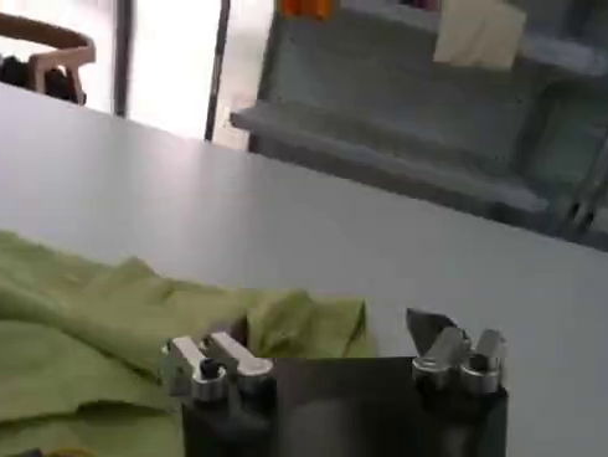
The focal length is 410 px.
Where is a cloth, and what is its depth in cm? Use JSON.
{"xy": [483, 24], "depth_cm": 97.9}
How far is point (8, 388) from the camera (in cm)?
18.7
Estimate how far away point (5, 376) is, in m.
0.192
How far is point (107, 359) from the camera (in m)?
0.216
